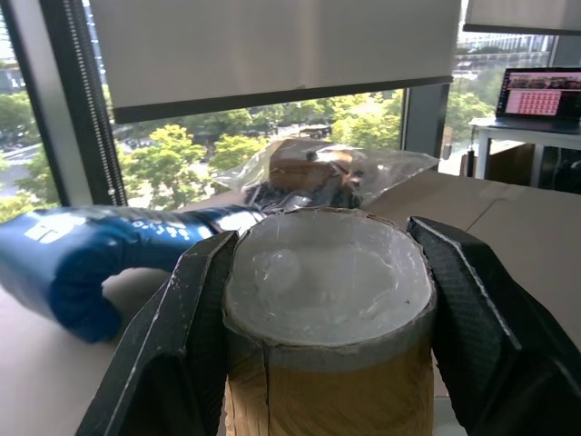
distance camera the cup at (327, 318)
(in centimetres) around 7.3 cm
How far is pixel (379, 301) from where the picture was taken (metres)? around 0.076 m
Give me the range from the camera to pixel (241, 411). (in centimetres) around 8.1 cm
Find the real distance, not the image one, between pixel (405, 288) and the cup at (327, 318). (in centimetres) around 1.9 cm
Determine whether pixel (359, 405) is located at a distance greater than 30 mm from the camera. yep
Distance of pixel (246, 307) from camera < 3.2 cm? nope
